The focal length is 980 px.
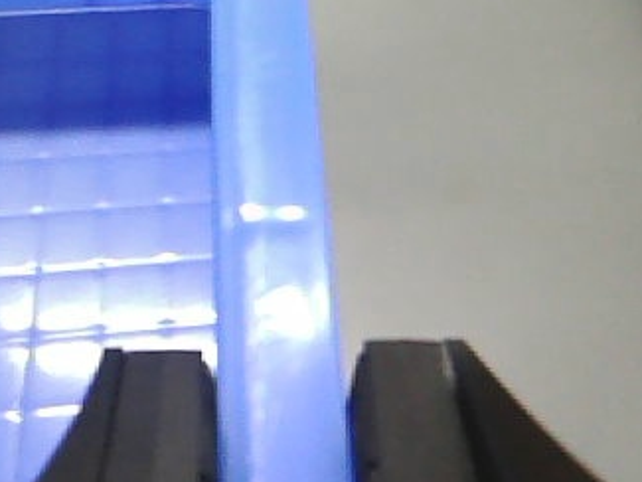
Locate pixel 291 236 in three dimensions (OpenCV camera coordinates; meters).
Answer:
(-0.003, 0.000, 0.100)

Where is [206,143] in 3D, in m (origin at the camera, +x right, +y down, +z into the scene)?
(-0.038, -0.032, 0.320)

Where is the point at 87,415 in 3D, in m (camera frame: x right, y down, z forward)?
(-0.023, 0.017, 0.097)

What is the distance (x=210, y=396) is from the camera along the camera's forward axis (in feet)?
0.347

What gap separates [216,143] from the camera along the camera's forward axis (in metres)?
0.127

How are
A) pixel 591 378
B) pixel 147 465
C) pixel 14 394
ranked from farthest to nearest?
pixel 591 378 → pixel 14 394 → pixel 147 465

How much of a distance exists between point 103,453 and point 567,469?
0.135 ft

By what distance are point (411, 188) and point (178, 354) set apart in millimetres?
1240

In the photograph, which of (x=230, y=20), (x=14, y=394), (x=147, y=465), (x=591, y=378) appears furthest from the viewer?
(x=591, y=378)

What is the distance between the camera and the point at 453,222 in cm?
133.6

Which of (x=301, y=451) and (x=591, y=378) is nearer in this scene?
(x=301, y=451)

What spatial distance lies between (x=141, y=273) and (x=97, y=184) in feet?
0.112

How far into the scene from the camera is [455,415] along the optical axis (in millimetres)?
99

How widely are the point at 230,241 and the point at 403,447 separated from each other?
28 mm

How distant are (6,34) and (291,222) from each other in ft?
0.825

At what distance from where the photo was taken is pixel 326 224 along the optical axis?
0.101m

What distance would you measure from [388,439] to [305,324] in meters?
0.014

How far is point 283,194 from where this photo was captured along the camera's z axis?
10.2 centimetres

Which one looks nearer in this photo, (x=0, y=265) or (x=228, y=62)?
(x=228, y=62)

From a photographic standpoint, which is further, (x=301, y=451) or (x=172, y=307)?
(x=172, y=307)

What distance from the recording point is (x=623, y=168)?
133.9cm

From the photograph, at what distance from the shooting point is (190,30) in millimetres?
342

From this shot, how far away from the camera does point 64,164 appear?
0.999 ft
